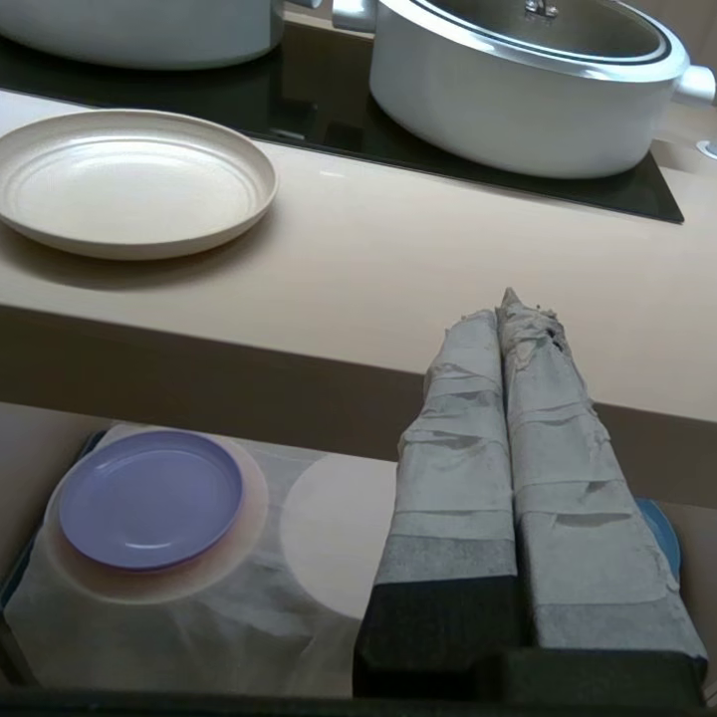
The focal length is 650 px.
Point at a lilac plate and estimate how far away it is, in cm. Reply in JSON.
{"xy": [150, 498], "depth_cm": 75.1}
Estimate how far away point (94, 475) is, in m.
0.746
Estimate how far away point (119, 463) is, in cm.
76.8
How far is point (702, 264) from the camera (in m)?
0.569
